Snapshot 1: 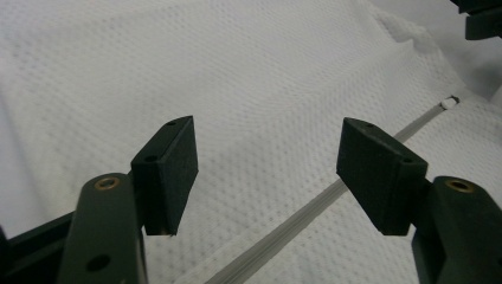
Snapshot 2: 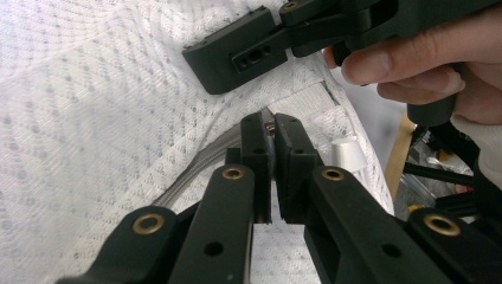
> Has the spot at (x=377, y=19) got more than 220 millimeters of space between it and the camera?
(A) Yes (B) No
(B) No
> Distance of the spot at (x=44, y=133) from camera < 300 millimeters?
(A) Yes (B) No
(A) Yes
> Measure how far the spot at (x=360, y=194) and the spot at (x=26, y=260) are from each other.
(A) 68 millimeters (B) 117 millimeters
(B) 117 millimeters
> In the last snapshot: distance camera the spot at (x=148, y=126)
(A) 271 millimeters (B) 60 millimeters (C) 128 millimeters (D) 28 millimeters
(C) 128 millimeters
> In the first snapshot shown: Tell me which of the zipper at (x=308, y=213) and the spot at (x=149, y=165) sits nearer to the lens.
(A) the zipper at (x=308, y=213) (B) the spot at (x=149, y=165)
(B) the spot at (x=149, y=165)
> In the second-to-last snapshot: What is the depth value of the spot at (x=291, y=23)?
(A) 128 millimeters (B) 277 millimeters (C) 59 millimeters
(B) 277 millimeters
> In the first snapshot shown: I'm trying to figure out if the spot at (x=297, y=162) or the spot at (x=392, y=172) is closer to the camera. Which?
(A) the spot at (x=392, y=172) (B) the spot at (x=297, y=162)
(A) the spot at (x=392, y=172)
